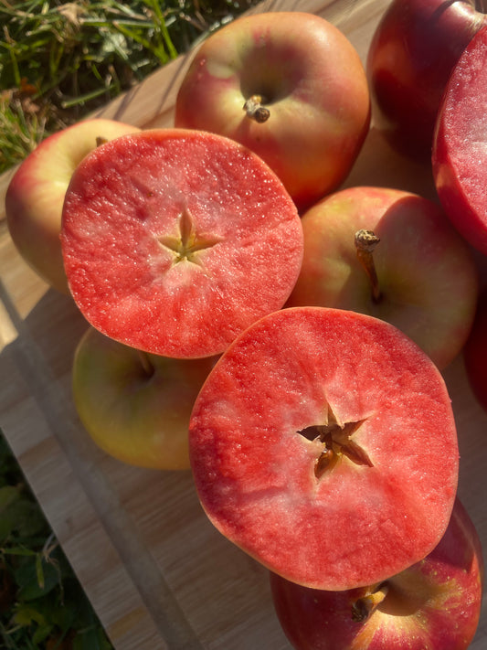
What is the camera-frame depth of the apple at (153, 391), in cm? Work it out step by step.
Opposite edges: (72, 364), (198, 394)
Real span across the view ~ 4.4 cm
Apparent span = sqrt((198 - 72)**2 + (394 - 364)**2) = 130 px
Focal length ~ 600 px
Depth = focal length * real span / apparent span = 600 * 4.4 / 130 = 20.3 cm
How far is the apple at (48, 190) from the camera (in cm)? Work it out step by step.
Opposite edges: (115, 121), (48, 284)
Real span across the view ~ 6.6 cm
Apparent span = sqrt((115 - 48)**2 + (284 - 121)**2) = 176 px
Depth = focal length * real span / apparent span = 600 * 6.6 / 176 = 22.5 cm
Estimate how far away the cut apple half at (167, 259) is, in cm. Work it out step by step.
Opposite edges: (60, 244), (303, 244)
Real span across the view ~ 7.2 cm
Apparent span = 303 - 60 = 243 px
Depth = focal length * real span / apparent span = 600 * 7.2 / 243 = 17.8 cm
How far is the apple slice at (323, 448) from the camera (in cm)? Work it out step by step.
Opposite edges: (325, 308), (325, 591)
Real span across the view ~ 7.3 cm
Apparent span = 591 - 308 = 283 px
Depth = focal length * real span / apparent span = 600 * 7.3 / 283 = 15.5 cm
